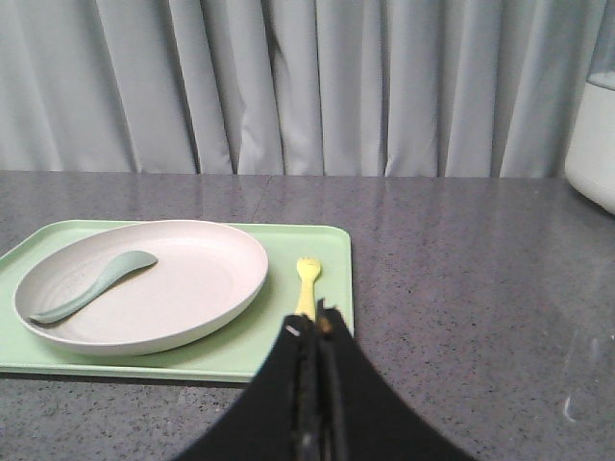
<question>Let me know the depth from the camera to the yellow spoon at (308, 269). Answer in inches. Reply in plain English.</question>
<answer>The yellow spoon at (308, 269) lies at roughly 19.8 in from the camera.</answer>
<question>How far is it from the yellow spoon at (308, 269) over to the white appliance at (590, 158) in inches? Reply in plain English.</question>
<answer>The straight-line distance between the yellow spoon at (308, 269) and the white appliance at (590, 158) is 16.3 in.</answer>
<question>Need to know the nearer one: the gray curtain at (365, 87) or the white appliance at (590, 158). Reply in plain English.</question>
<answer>Between the white appliance at (590, 158) and the gray curtain at (365, 87), the nearer to the camera turns out to be the white appliance.</answer>
